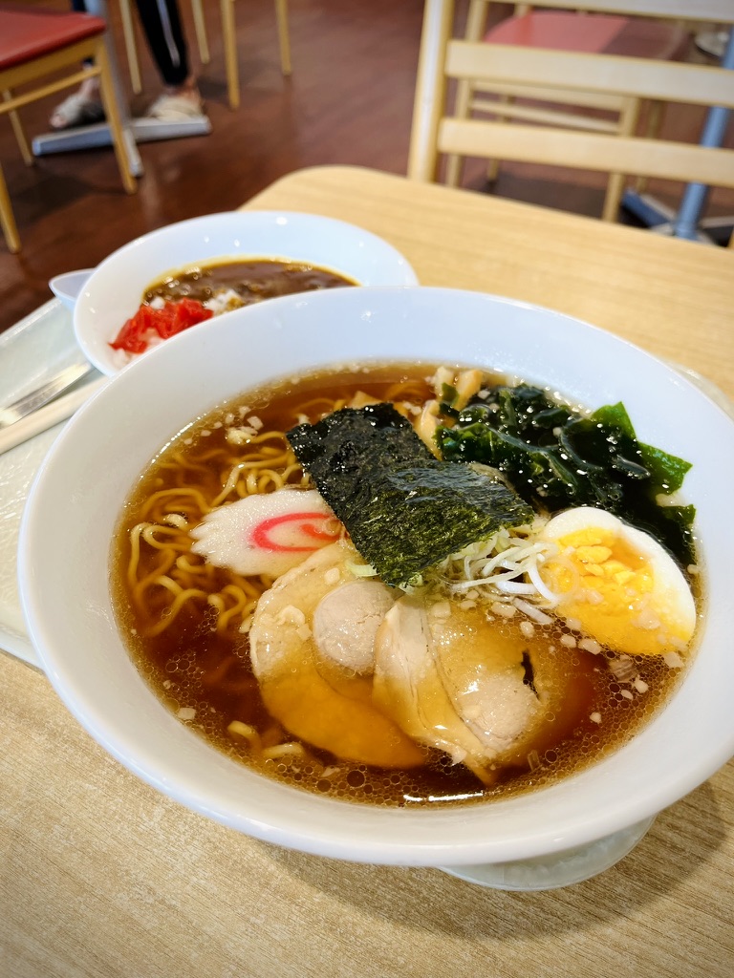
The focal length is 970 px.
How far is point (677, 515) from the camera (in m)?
0.29
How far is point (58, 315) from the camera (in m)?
0.40
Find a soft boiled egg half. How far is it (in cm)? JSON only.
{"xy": [617, 583], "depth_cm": 28.3}
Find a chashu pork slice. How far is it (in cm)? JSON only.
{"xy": [307, 676], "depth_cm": 27.1}
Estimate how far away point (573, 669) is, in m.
0.27
